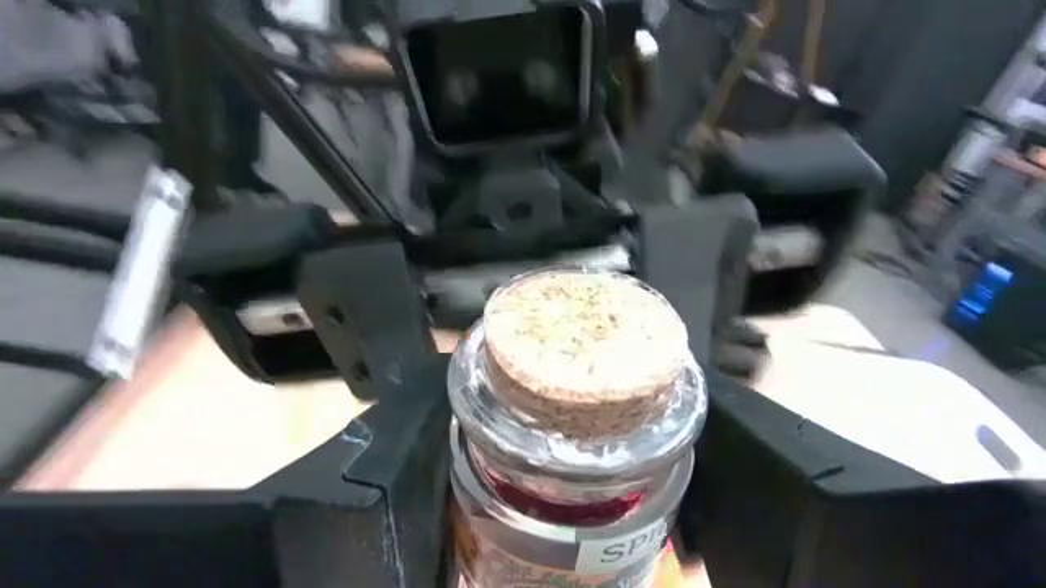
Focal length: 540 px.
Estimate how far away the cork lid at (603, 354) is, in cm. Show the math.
True size ≈ 2.8 cm
Edge pixels: (486, 354), (687, 354)
Size in the image = 687 - 486 = 201 px
Distance = focal length × true size / size in the image = 540 × 2.8 / 201 = 7.5 cm
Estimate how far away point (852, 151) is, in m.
0.137
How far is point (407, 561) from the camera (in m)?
0.067
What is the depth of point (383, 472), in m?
0.062
